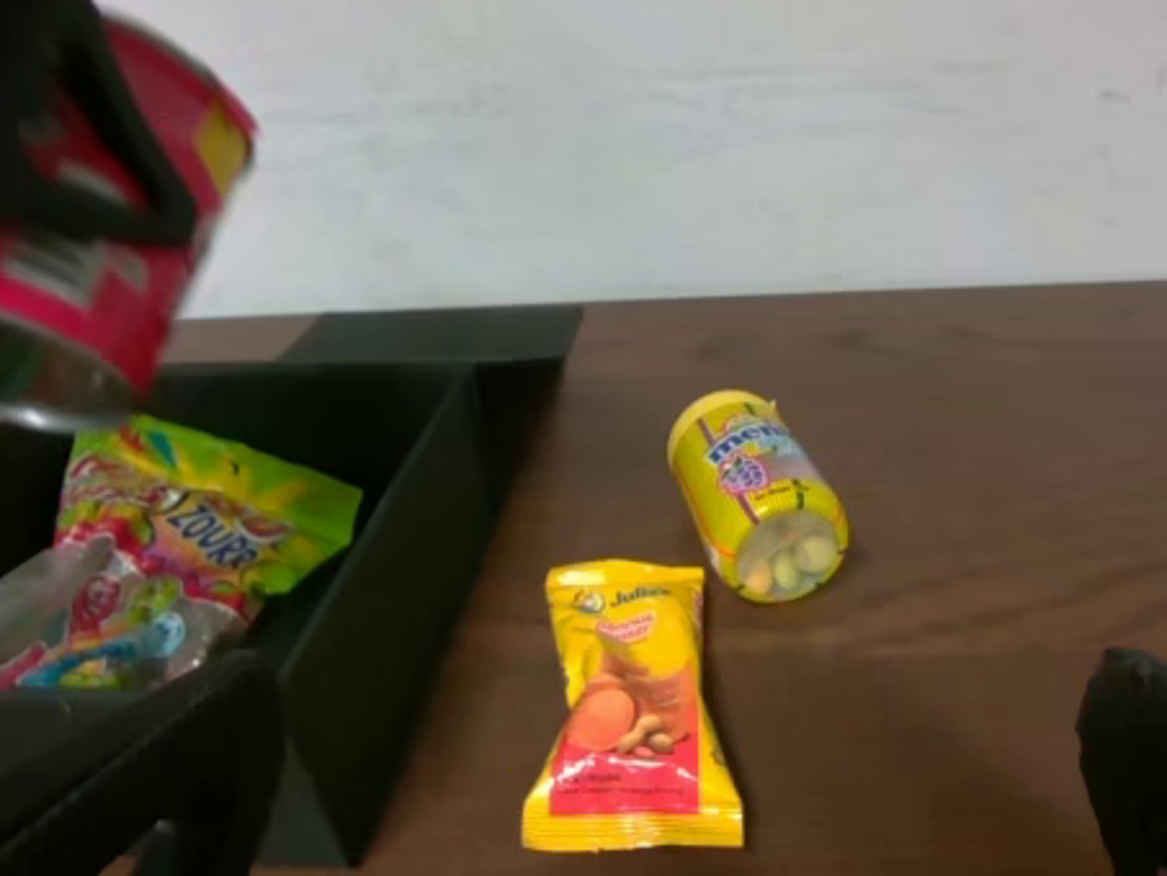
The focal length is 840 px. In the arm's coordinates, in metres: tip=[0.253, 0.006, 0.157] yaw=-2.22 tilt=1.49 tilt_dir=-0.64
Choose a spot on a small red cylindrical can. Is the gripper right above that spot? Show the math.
Small red cylindrical can: at (16, 318)
Spot straight below the gripper: below the picture
Error right in the picture ~ -0.144 m
Error up in the picture ~ 0.103 m
Picture right, in the arm's axes = (cos(yaw), sin(yaw)) = (cos(-2.22), sin(-2.22)) = (-0.605, -0.797)
Picture up, in the arm's axes = (-sin(yaw), cos(yaw)) = (0.797, -0.605)
Move = error right * picture right + error up * picture up = -0.144 * (-0.605, -0.797) + 0.103 * (0.797, -0.605) = (0.169, 0.052) m
Target = tip + move = (0.253, 0.006) + (0.169, 0.052) = (0.422, 0.058) m
Distance to move = sqrt(0.169**2 + 0.052**2) = 0.177 m
Lined up (within 0.02 m)? 0.177 >= 0.02, so no
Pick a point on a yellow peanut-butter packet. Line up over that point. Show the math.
Yellow peanut-butter packet: at (635, 789)
Spot straight below the gripper: below the picture
Error right in the picture ~ -0.023 m
Error up in the picture ~ 0.097 m
Picture right, in the arm's axes = (cos(yaw), sin(yaw)) = (cos(-2.22), sin(-2.22)) = (-0.605, -0.797)
Picture up, in the arm's axes = (-sin(yaw), cos(yaw)) = (0.797, -0.605)
Move = error right * picture right + error up * picture up = -0.023 * (-0.605, -0.797) + 0.097 * (0.797, -0.605) = (0.091, -0.040) m
Target = tip + move = (0.253, 0.006) + (0.091, -0.040) = (0.344, -0.034) m
Distance to move = sqrt(0.091**2 + (-0.040)**2) = 0.099 m
Lined up to begin with (within 0.02 m)? 0.099 >= 0.02, so no
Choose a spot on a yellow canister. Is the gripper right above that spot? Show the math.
Yellow canister: at (766, 506)
Spot straight below the gripper: below the picture
Error right in the picture ~ 0.025 m
Error up in the picture ~ 0.190 m
Picture right, in the arm's axes = (cos(yaw), sin(yaw)) = (cos(-2.22), sin(-2.22)) = (-0.605, -0.797)
Picture up, in the arm's axes = (-sin(yaw), cos(yaw)) = (0.797, -0.605)
Move = error right * picture right + error up * picture up = 0.025 * (-0.605, -0.797) + 0.190 * (0.797, -0.605) = (0.136, -0.135) m
Target = tip + move = (0.253, 0.006) + (0.136, -0.135) = (0.389, -0.129) m
Distance to move = sqrt(0.136**2 + (-0.135)**2) = 0.192 m
Lined up (within 0.02 m)? 0.192 >= 0.02, so no
